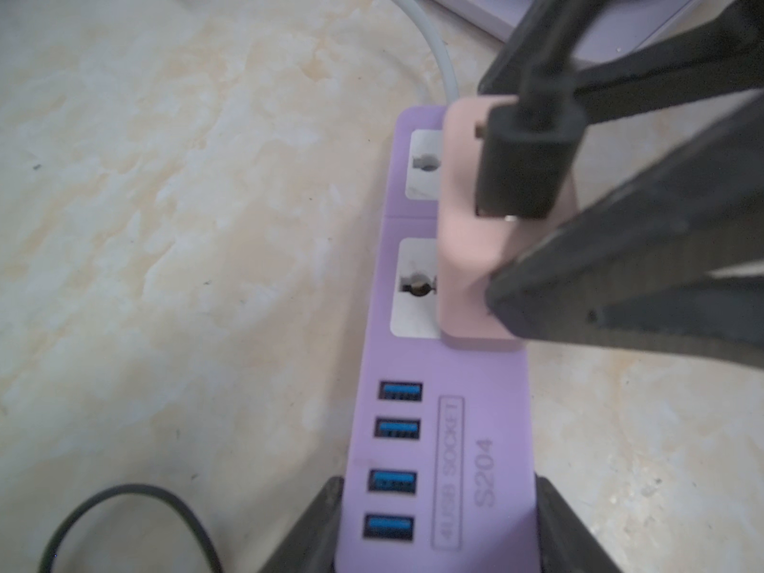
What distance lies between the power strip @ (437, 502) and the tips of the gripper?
Roughly 2.5cm
